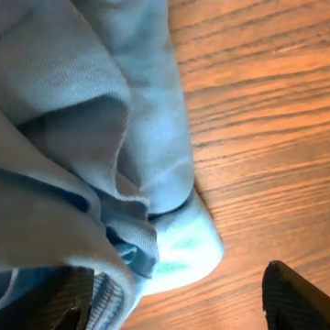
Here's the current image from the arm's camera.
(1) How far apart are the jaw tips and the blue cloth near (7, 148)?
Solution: 0.061 meters
